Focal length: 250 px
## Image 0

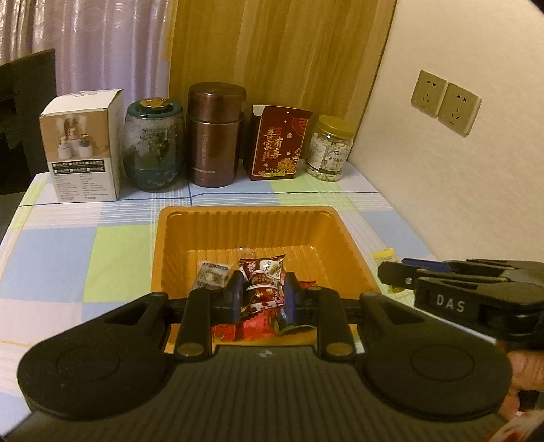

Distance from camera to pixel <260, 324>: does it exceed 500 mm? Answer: No.
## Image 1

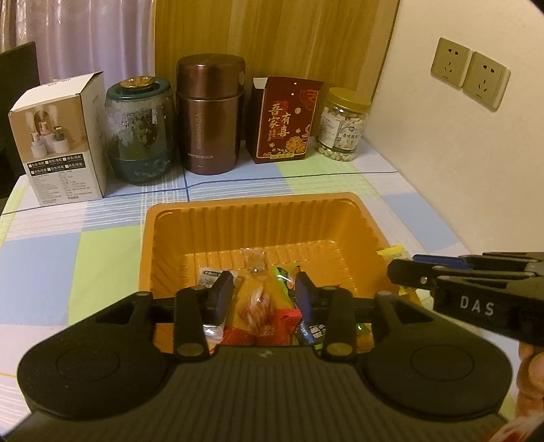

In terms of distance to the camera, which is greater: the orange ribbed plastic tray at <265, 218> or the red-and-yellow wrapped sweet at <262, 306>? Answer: The orange ribbed plastic tray.
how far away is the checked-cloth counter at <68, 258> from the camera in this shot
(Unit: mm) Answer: 263 mm.
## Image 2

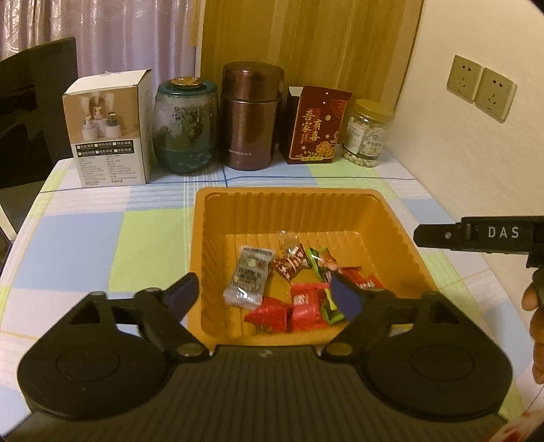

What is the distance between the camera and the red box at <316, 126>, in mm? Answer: 466 mm.
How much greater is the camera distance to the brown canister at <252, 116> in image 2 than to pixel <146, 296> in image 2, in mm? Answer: 327 mm.
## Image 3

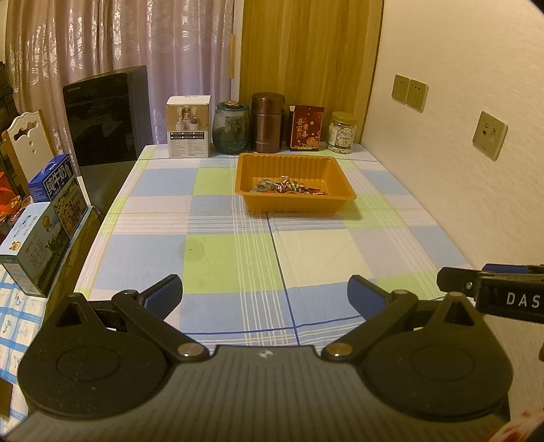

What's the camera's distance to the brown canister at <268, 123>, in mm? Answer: 783 mm.
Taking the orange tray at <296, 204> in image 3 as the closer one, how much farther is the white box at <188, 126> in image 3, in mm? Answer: 151 mm.
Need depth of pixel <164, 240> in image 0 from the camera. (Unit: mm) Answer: 298 mm.
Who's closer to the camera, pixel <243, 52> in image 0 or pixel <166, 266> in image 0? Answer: Pixel <166, 266> in image 0.
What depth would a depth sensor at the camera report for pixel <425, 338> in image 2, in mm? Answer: 57 mm.
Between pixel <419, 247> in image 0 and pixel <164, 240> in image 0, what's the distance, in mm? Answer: 489 mm.
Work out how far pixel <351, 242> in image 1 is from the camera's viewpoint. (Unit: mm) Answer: 322 mm.
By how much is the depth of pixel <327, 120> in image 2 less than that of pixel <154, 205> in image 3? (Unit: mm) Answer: 107 mm.
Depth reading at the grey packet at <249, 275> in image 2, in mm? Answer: 282 mm.
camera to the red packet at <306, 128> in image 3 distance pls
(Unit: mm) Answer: 818 mm.
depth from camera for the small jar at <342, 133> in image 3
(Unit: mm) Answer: 840 mm.
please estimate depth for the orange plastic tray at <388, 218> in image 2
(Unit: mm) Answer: 330 mm.
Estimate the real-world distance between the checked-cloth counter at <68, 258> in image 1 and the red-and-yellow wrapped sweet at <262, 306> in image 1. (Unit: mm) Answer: 265 mm.
